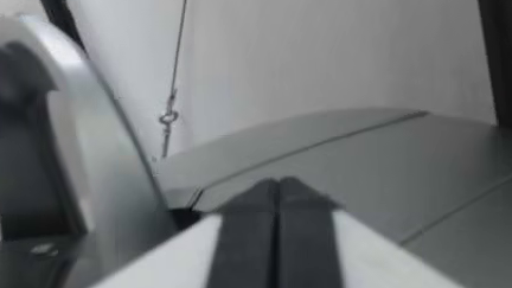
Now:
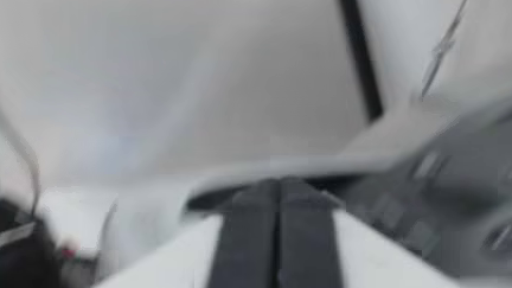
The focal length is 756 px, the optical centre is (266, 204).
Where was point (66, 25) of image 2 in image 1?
out of view
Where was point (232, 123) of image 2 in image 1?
out of view
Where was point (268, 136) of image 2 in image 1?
hidden
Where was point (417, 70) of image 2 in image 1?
[154, 144]
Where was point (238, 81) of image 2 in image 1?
out of view
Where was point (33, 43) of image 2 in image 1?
out of view
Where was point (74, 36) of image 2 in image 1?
out of view
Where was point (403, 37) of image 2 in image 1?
[135, 112]
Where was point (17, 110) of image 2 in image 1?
out of view
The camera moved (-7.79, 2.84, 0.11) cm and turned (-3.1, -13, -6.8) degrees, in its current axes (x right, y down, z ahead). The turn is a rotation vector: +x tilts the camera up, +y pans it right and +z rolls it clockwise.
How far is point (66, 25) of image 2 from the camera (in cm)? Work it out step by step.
In image 1: out of view, so can't triangulate
Depth ≈ 86.9 cm
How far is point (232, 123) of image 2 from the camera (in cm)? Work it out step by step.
In image 1: out of view, so can't triangulate
Depth ≈ 91.3 cm
